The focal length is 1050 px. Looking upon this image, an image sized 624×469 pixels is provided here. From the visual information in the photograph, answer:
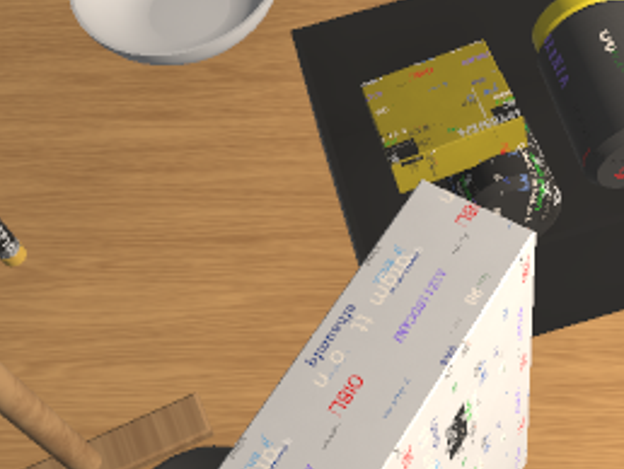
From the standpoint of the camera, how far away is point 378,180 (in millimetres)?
754

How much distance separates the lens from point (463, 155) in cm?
65.2

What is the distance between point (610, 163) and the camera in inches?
24.12

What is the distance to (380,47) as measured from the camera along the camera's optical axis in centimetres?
70.7

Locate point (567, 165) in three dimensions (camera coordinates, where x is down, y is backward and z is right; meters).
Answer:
(-0.049, -0.734, 0.181)

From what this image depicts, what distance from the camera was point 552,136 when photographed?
29.46 inches

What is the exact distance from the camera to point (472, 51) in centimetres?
68.2

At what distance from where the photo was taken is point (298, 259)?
735mm

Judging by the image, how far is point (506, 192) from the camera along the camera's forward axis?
64.4 centimetres
